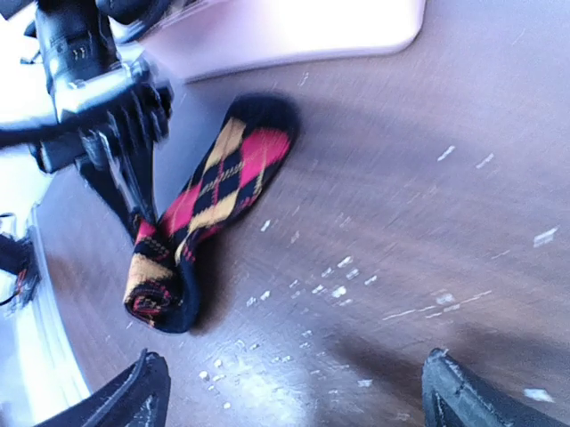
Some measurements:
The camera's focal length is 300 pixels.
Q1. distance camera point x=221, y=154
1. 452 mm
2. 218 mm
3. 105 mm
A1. 2. 218 mm

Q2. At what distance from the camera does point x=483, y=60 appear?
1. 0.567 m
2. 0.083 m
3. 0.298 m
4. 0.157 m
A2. 4. 0.157 m

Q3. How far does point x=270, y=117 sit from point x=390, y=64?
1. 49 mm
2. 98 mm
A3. 2. 98 mm

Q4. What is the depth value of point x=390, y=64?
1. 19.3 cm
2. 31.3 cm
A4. 1. 19.3 cm

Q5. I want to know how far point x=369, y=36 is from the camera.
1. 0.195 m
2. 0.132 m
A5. 1. 0.195 m

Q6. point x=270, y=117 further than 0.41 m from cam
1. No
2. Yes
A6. 1. No

